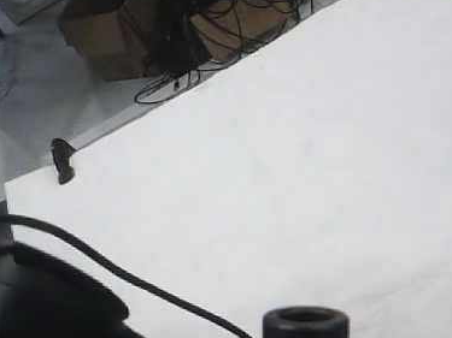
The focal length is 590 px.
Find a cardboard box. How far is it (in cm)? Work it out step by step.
Pixel: (107, 19)
Edge pixels: (62, 31), (153, 31)
Size in pixels = 153 − 62 = 91 px
True size ≈ 29.8 cm
Depth = focal length × true size ÷ size in pixels = 590 × 29.8 ÷ 91 = 193.2 cm
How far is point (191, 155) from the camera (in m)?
0.687
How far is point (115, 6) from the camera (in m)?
2.050
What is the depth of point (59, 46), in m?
2.444
